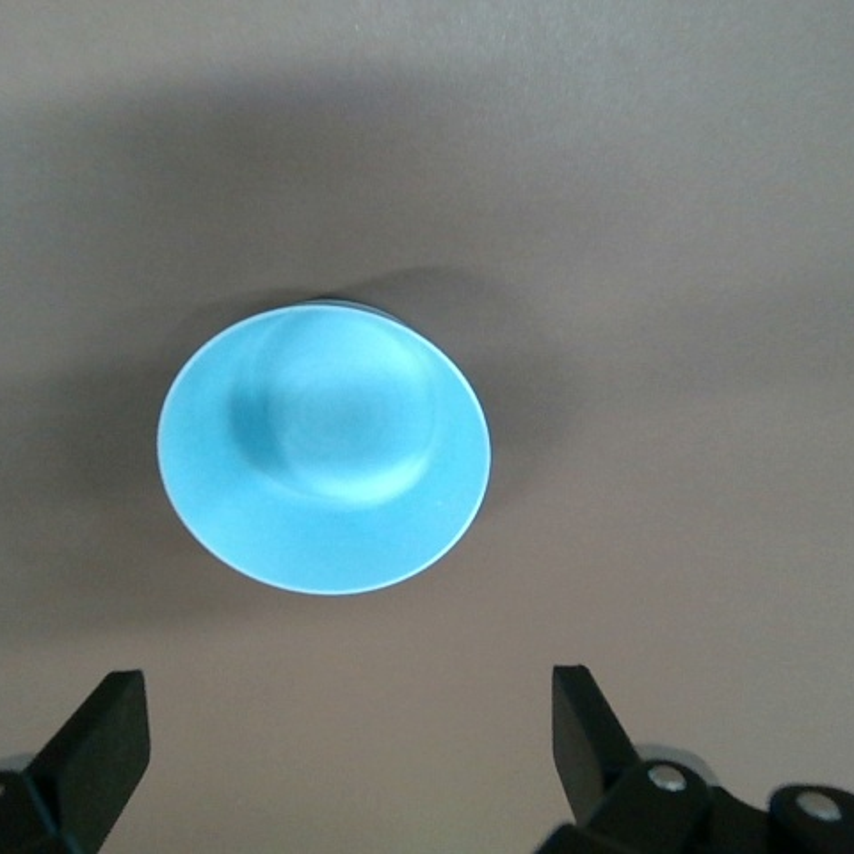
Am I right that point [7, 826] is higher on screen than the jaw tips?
No.
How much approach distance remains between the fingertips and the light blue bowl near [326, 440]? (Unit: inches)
Looks like 5.5 in.
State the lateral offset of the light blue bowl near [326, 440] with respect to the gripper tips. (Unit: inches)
Maybe 0.7 in to the left.
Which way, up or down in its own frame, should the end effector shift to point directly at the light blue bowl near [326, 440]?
It's up.
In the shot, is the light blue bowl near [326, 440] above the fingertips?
Yes.
